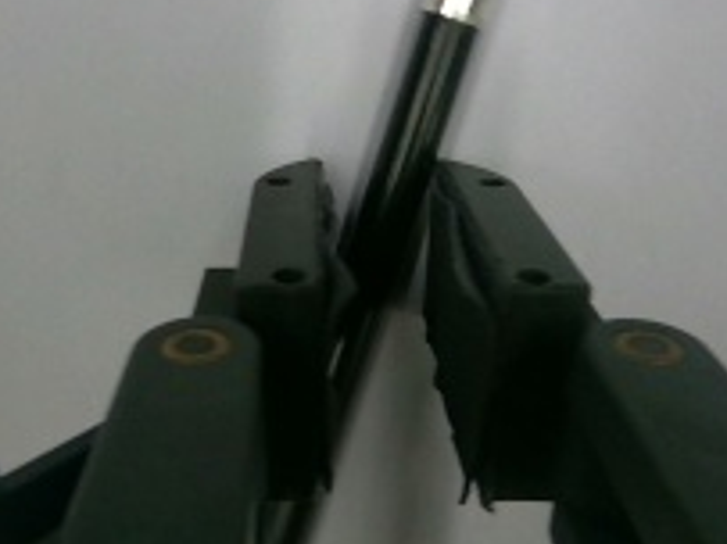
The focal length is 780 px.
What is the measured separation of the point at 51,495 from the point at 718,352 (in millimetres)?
91

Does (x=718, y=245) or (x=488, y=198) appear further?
(x=718, y=245)

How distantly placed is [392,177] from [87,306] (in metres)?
0.05

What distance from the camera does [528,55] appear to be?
0.334 ft

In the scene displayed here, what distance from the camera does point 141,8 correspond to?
0.321 feet

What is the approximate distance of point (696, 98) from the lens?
10.4cm

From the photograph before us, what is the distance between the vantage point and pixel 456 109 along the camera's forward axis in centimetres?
10.3

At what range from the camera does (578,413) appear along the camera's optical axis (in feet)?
0.24

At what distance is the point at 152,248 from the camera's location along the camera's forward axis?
0.348ft

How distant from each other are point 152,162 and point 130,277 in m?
0.02

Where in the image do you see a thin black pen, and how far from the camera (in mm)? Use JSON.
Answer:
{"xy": [424, 116], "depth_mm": 102}

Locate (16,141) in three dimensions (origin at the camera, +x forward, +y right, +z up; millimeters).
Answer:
(101, -47, 17)

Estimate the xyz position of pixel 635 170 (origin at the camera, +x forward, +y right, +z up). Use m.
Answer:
(0.106, 0.037, 0.014)

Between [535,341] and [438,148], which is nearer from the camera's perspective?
[535,341]

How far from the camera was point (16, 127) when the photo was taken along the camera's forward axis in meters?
0.10

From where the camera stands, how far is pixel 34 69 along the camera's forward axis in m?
0.10

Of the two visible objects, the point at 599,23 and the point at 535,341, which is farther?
the point at 599,23

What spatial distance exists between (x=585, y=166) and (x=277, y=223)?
46 millimetres
